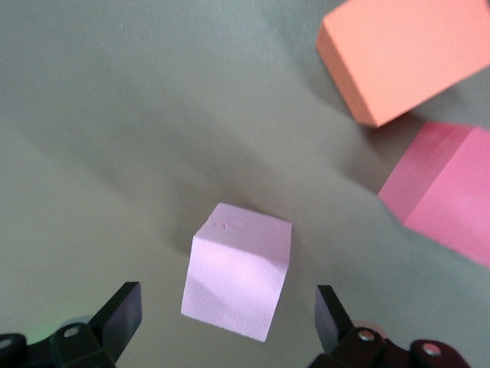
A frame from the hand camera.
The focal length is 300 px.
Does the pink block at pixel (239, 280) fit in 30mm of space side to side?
No
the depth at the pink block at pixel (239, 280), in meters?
0.180m
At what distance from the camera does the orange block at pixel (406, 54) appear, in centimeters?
13.9cm
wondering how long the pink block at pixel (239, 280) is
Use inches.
3.4in
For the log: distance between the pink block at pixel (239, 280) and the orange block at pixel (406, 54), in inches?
5.9in
